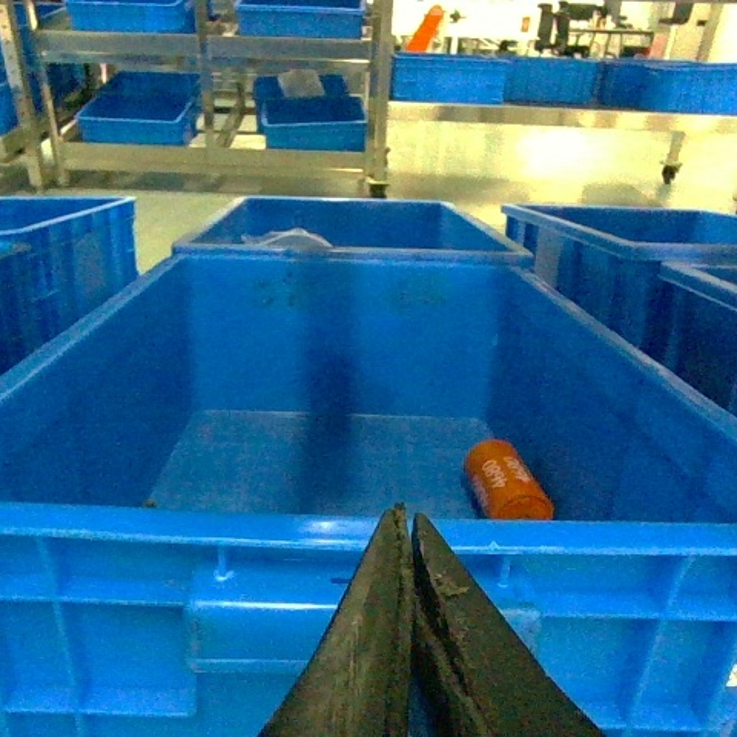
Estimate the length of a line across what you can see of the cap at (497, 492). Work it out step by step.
Actual size ≈ 4.5 cm
Opposite edges: (477, 507), (529, 471)
Size in the image = √((529 − 477)² + (507 − 471)²) = 63 px
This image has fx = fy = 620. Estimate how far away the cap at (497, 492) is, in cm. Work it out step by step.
Distance = focal length × actual size / size in the image = 620 × 4.5 / 63 = 44.3 cm
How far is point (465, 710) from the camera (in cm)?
6.4
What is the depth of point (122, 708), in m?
0.203
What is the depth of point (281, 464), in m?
0.540
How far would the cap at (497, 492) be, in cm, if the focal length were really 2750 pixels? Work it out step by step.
Distance = focal length × actual size / size in the image = 2750 × 4.5 / 63 = 196.4 cm
